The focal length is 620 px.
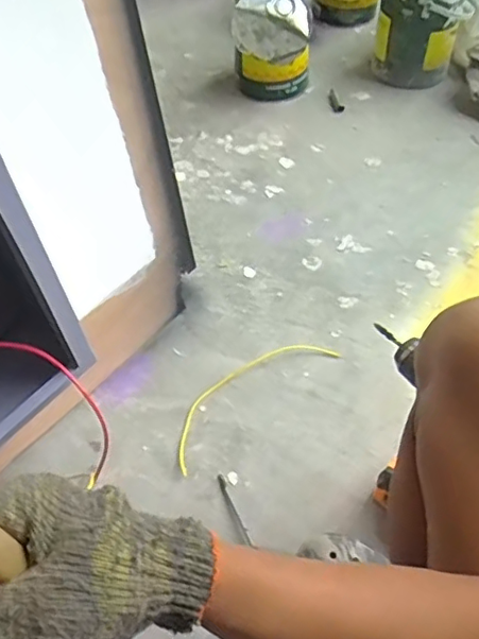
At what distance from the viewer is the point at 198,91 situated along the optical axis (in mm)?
1408

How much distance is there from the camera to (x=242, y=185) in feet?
3.736

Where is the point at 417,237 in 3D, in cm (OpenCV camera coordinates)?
(29.8, -13.7, 103.4)

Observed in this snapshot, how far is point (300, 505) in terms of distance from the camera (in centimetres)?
75.1

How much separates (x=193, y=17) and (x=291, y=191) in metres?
0.774

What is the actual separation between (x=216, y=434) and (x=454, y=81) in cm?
95.2

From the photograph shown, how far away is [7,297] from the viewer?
0.655 metres

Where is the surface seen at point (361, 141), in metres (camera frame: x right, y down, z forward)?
(0.237, -0.344, 1.209)

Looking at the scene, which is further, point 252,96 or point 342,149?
point 252,96

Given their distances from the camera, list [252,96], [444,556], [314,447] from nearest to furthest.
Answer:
1. [444,556]
2. [314,447]
3. [252,96]

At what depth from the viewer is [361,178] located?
3.724 feet

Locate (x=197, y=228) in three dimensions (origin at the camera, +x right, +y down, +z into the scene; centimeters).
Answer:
(-7.2, -15.3, 105.3)

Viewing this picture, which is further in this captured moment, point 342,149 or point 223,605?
point 342,149

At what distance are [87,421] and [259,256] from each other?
1.281 feet

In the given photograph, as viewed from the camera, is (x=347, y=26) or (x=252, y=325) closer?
(x=252, y=325)

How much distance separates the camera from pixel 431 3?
3.951ft

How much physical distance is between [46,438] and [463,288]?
0.659 m

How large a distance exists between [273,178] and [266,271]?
0.240 m

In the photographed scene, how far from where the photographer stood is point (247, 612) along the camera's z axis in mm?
315

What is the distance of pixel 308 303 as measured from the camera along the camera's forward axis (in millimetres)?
956

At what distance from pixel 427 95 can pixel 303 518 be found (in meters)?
0.963

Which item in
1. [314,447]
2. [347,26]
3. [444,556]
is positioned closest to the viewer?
[444,556]

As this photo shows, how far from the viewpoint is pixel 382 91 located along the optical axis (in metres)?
1.322
